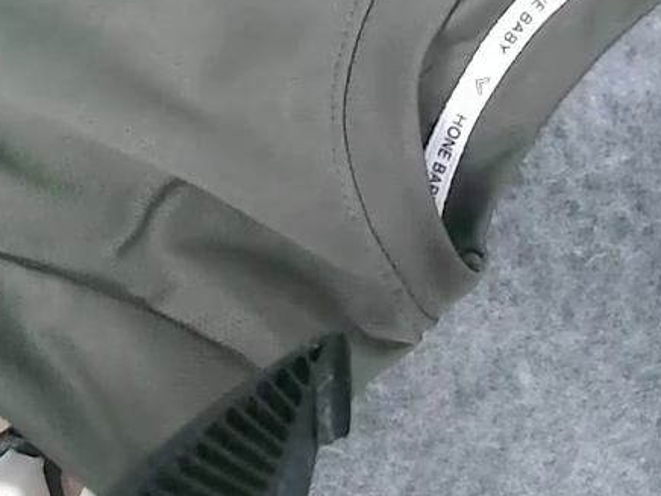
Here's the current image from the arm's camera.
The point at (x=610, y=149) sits 7.4 inches from the camera.
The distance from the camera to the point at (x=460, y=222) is 7.5 inches.
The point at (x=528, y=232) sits 7.6 inches from the camera.
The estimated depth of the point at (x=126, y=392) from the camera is 7.3 inches.
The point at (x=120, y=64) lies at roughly 6.6 inches from the camera.
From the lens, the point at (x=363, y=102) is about 6.9 inches away.
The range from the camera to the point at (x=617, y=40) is 7.1 inches.
